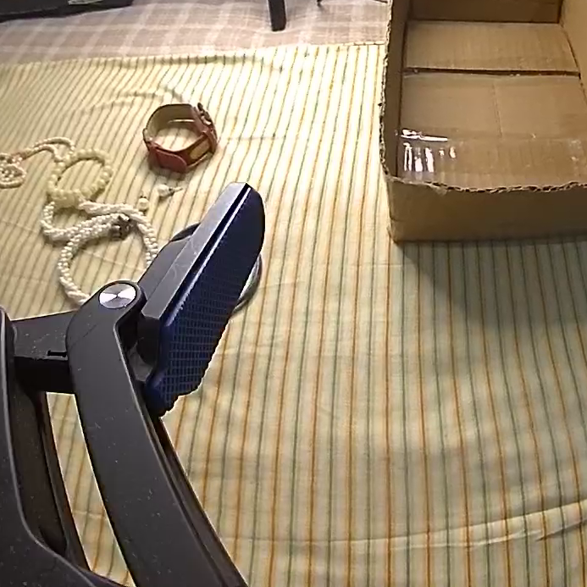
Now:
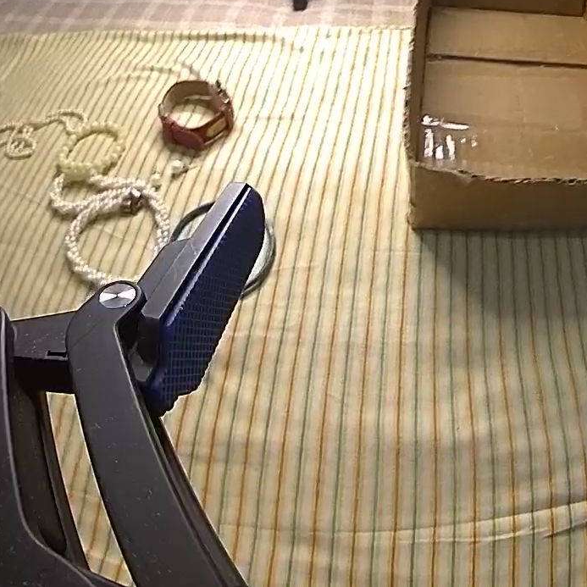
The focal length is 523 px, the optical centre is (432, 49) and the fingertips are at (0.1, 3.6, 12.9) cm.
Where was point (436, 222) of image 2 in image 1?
[417, 234]
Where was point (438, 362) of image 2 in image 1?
[424, 371]
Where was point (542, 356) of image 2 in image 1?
[527, 361]
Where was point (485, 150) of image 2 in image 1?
[463, 161]
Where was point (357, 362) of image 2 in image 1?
[344, 374]
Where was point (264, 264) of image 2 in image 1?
[252, 281]
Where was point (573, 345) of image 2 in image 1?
[557, 349]
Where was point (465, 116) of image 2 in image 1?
[443, 128]
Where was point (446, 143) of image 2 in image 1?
[425, 156]
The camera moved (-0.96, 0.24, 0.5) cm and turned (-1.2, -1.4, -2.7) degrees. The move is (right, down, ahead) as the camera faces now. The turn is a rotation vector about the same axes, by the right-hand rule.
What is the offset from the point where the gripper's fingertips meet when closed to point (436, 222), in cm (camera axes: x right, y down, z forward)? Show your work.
In image 1: (417, 234)
Lens distortion: too large to triangulate
Estimated depth ≈ 30.5 cm
Right of the camera ≈ 0.2 cm
Down from the camera ≈ 10.5 cm
Offset = (right, down, depth) - fingertips = (0.2, 10.5, 30.5) - (0.1, 3.6, 12.9) = (0.1, 6.9, 17.6) cm
If I closed now, would that point be between the fingertips? no
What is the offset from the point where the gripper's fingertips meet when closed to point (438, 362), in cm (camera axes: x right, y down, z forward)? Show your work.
In image 1: (424, 371)
Lens distortion: too large to triangulate
Estimated depth ≈ 24.5 cm
Right of the camera ≈ 0.3 cm
Down from the camera ≈ 16.8 cm
Offset = (right, down, depth) - fingertips = (0.3, 16.8, 24.5) - (0.1, 3.6, 12.9) = (0.2, 13.2, 11.6) cm
If I closed now, would that point be between the fingertips? no
